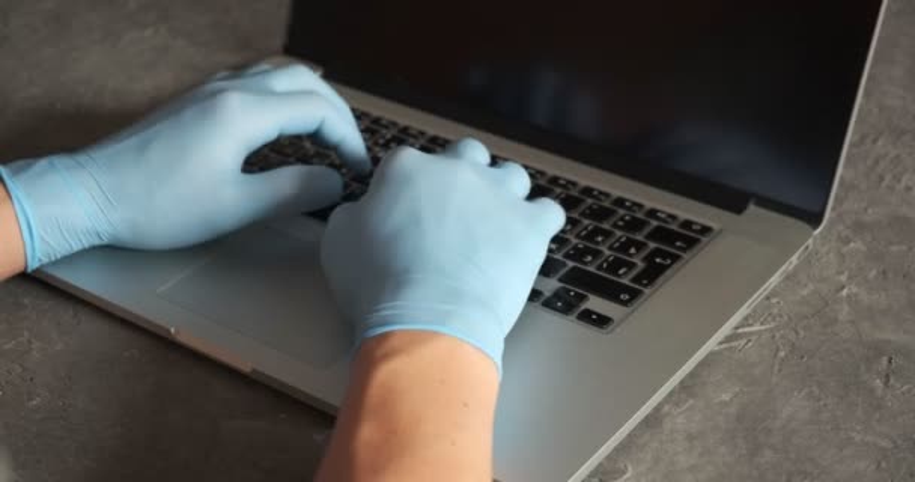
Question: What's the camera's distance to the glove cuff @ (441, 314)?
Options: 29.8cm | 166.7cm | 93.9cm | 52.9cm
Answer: 93.9cm

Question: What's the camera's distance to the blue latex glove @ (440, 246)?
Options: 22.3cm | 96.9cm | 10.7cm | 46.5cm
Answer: 96.9cm

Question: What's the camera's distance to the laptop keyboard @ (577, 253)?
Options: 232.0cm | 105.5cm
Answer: 105.5cm

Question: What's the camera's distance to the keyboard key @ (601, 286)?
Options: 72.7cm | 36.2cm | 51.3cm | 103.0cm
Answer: 103.0cm

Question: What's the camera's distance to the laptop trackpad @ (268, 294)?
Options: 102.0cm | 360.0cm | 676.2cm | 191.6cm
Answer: 102.0cm

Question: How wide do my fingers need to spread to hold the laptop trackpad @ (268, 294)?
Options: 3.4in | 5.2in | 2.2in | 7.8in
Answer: 3.4in

